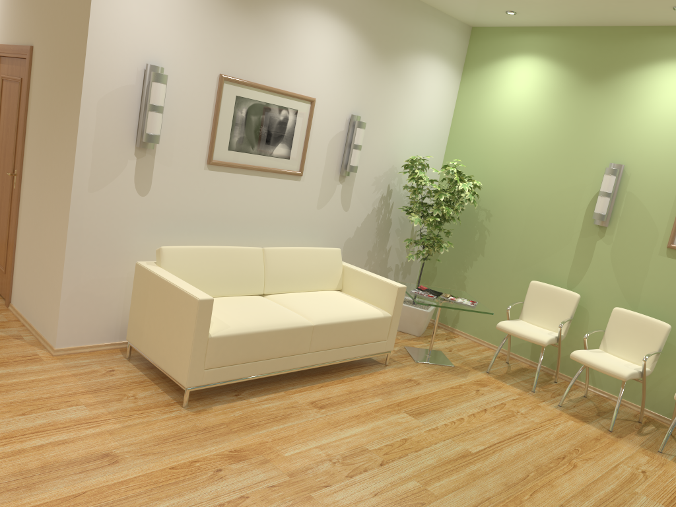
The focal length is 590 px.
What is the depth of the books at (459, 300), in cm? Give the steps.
Endpoints: (441, 295), (476, 305)
True size ≈ 34.5 cm
Apparent size = √((476 − 441)² + (305 − 295)²) = 36 px
Depth = focal length × true size ÷ apparent size = 590 × 34.5 ÷ 36 = 565.4 cm
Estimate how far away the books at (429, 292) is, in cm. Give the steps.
Endpoints: (414, 289), (441, 295)
True size ≈ 25.6 cm
Apparent size = √((441 − 414)² + (295 − 289)²) = 28 px
Depth = focal length × true size ÷ apparent size = 590 × 25.6 ÷ 28 = 539.4 cm
